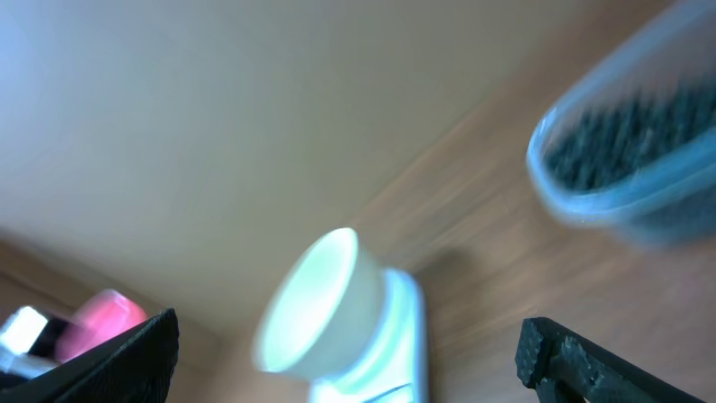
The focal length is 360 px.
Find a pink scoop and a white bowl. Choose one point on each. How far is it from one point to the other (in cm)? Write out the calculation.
Pink scoop: pixel (110, 314), depth ~ 37.8 cm
White bowl: pixel (333, 319), depth ~ 31.2 cm
Offset across the image ~ 24.0 cm
Depth offset = 37.8 - 31.2 = 6.6 cm
Total distance = sqrt(offset across the image**2 + depth offset**2) = sqrt(24.0**2 + 6.6**2) = 24.9 cm
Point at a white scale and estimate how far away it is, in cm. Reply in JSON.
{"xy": [386, 376], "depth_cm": 32.5}
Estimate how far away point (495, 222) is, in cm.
36.8
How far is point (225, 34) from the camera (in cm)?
56.2
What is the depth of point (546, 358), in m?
0.09
